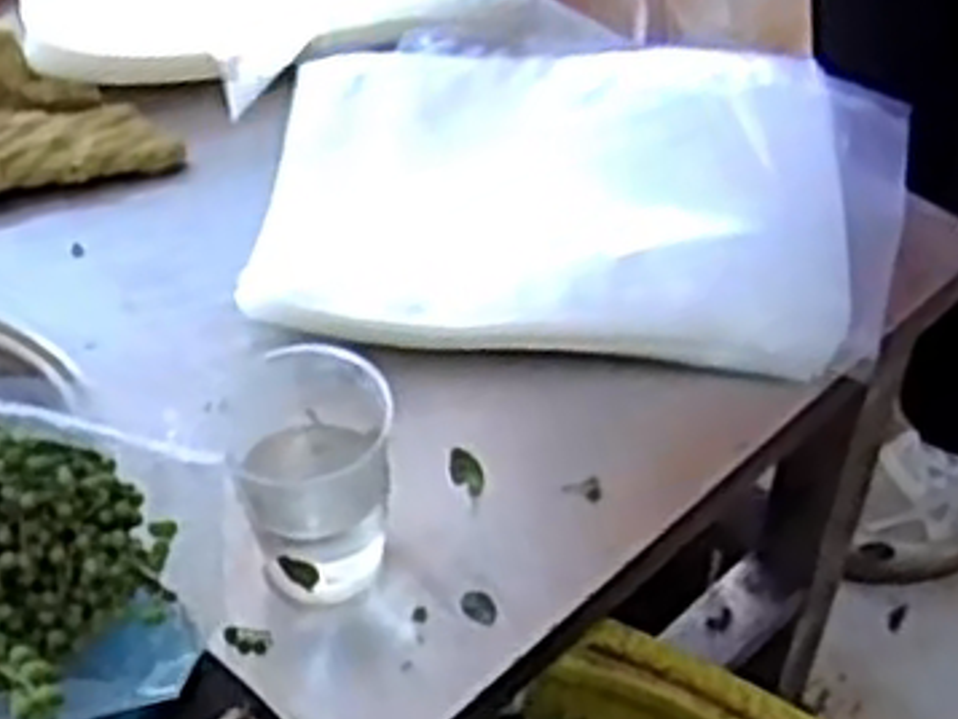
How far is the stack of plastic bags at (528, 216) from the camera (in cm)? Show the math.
Opposite edges: (274, 178), (901, 229)
Physical size ≈ 28.2 cm
Size in the image = sqrt((901 - 274)^2 + (229 - 178)^2) = 629 px
Focal length ≈ 1620 px
Distance = focal length * physical size / size in the image = 1620 * 28.2 / 629 = 72.6 cm
